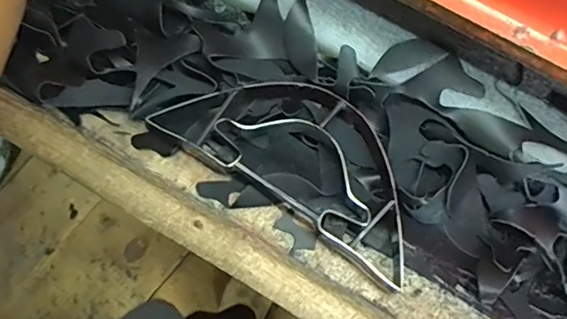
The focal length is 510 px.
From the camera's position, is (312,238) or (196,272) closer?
(312,238)

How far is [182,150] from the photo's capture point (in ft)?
1.61

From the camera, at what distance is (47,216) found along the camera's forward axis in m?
1.32

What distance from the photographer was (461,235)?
47.5 cm

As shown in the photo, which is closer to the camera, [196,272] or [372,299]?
[372,299]

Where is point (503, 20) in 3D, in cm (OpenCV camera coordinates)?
(18.0, -11.4, 41.8)

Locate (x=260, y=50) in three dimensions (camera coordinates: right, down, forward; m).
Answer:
(-0.023, -0.108, 0.510)

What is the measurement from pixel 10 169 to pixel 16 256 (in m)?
0.23

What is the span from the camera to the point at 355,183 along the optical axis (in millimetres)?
499

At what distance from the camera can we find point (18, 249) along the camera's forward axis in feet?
4.23

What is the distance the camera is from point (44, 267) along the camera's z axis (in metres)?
1.29

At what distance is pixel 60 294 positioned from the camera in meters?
1.30

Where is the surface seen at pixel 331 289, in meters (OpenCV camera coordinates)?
(0.041, 0.112, 0.442)

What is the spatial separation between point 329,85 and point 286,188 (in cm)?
10.6

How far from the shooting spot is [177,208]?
1.464 feet

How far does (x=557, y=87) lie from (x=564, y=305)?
201mm

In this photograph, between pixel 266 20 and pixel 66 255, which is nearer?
pixel 266 20

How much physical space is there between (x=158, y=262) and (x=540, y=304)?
1.03 m

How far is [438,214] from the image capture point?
18.98 inches

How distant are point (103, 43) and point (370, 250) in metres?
0.32

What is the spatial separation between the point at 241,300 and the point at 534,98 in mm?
920
